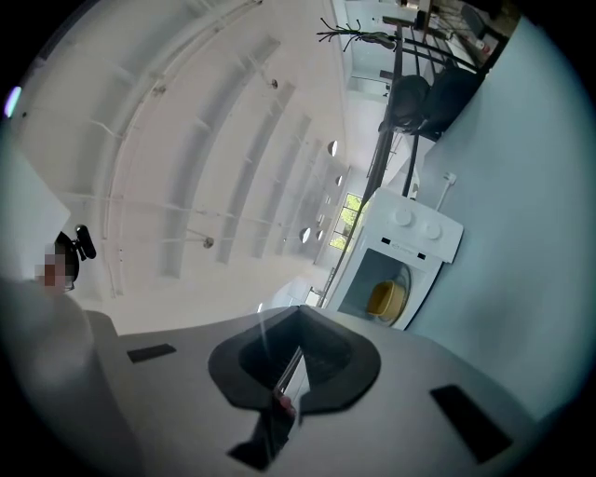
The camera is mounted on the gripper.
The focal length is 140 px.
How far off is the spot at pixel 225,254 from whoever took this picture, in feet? 12.1
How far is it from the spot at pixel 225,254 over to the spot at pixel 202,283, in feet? 3.5
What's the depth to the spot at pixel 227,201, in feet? 10.4
